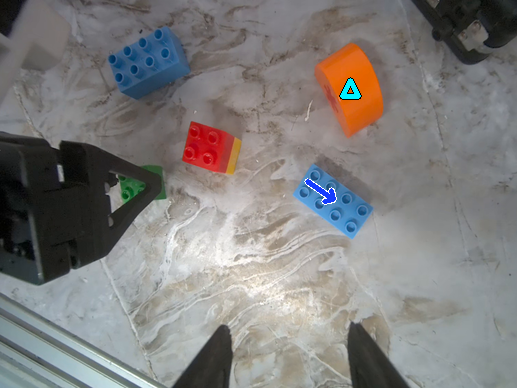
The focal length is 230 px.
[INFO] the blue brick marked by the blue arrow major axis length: 6.4 centimetres
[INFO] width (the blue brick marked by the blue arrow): 3.2 centimetres
